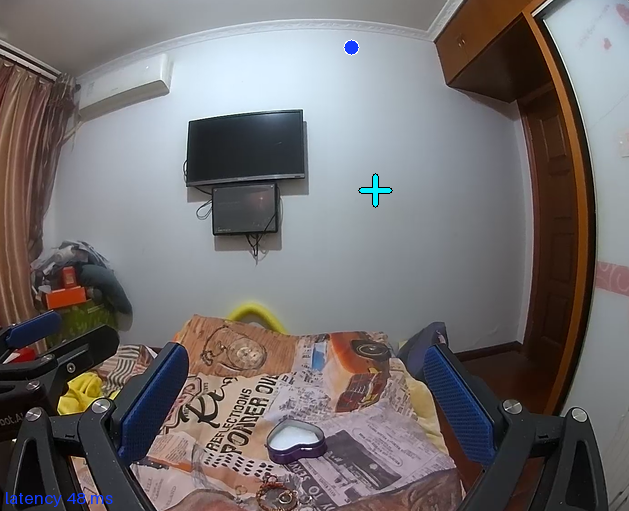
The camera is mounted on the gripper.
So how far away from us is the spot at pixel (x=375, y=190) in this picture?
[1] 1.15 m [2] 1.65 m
2
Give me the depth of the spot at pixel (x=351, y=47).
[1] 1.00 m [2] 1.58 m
2
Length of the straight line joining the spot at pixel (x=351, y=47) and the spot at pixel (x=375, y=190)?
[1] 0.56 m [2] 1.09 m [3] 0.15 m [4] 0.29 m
2
